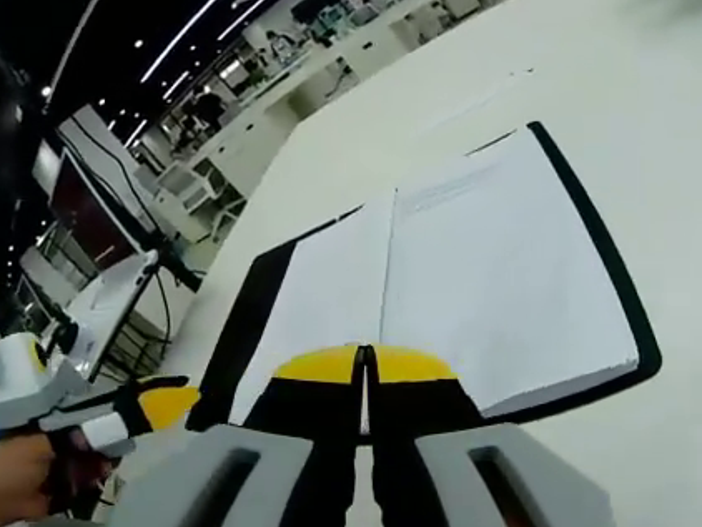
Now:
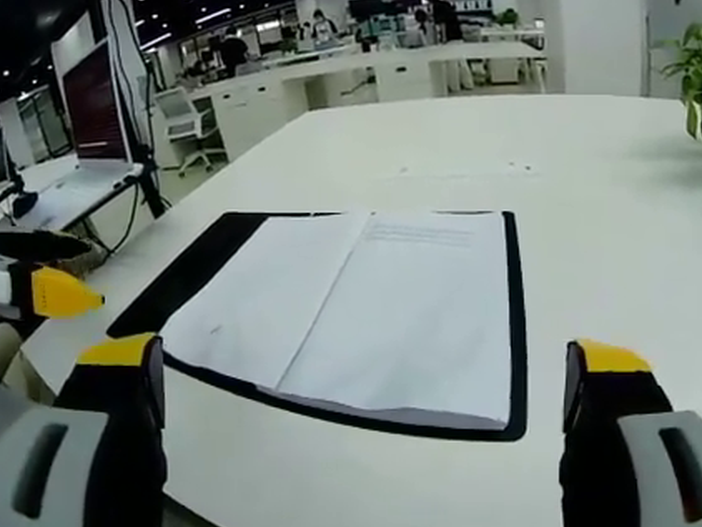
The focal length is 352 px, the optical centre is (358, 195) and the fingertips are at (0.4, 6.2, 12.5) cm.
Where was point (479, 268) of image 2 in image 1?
[531, 192]
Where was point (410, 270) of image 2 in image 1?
[460, 229]
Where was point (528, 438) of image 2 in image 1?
[670, 364]
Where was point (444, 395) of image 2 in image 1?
[562, 356]
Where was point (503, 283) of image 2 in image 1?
[564, 199]
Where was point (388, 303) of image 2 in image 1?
[453, 275]
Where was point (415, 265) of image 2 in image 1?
[463, 221]
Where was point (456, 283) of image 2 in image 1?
[515, 221]
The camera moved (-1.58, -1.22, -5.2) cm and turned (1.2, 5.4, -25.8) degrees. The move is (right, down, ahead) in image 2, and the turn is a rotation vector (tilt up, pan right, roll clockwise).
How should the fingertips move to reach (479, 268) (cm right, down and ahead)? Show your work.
In image 1: (531, 192)
Lens distortion: too large to triangulate
Depth by eye ~ 35.8 cm
Right of the camera ~ 13.1 cm
Down from the camera ~ 7.9 cm
Offset = (right, down, depth) - fingertips = (13.1, 7.9, 35.8) - (0.4, 6.2, 12.5) = (12.7, 1.7, 23.3) cm
Is that point where the fingertips would close? no
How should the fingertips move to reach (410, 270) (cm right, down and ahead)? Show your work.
In image 1: (460, 229)
Lens distortion: too large to triangulate
Depth by eye ~ 37.9 cm
Right of the camera ~ 5.7 cm
Down from the camera ~ 8.2 cm
Offset = (right, down, depth) - fingertips = (5.7, 8.2, 37.9) - (0.4, 6.2, 12.5) = (5.3, 2.0, 25.4) cm
Is that point where the fingertips would close? no
